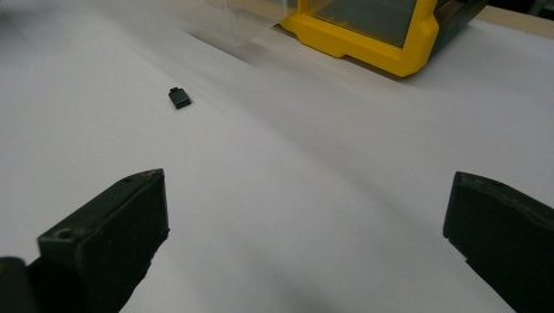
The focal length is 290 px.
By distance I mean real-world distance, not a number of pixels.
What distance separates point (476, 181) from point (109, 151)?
0.782ft

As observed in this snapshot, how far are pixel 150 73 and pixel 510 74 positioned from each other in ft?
1.101

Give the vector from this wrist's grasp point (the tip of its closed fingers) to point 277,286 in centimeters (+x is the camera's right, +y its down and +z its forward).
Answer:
(-0.8, 6.3, 3.9)

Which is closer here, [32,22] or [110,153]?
[110,153]

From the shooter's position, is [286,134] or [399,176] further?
[286,134]

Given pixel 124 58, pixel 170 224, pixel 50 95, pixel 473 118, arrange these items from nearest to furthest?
1. pixel 170 224
2. pixel 473 118
3. pixel 50 95
4. pixel 124 58

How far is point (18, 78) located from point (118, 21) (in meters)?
0.138

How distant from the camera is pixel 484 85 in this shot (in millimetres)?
240

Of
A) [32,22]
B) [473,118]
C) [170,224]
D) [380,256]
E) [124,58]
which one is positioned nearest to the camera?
[380,256]

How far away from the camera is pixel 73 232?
0.182 feet

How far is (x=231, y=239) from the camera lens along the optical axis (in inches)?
6.71

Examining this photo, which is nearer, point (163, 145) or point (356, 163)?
point (356, 163)

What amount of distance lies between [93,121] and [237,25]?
153 millimetres

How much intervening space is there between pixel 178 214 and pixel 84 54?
0.264m

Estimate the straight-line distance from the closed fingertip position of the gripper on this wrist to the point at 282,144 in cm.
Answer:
10.4

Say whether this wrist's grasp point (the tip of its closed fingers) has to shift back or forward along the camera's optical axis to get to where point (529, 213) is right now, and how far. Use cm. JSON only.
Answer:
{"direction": "back", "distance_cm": 4.8}

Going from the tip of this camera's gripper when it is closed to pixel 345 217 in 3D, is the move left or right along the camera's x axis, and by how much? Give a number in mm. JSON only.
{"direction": "right", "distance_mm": 33}

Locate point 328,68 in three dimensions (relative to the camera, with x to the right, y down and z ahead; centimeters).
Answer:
(5.0, -8.4, 27.2)

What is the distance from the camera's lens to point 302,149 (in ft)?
0.690

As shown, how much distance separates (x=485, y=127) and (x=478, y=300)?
12.9 centimetres

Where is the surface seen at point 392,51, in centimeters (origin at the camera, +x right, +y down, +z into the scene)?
(10.0, -9.0, 24.3)

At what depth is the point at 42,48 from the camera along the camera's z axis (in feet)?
1.123

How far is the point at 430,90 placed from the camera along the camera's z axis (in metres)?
0.241

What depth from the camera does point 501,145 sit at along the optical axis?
0.651 feet

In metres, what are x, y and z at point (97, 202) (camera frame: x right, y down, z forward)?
(-0.043, 0.011, 0.067)

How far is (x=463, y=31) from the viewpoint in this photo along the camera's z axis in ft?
0.971

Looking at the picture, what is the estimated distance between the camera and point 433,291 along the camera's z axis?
0.144m
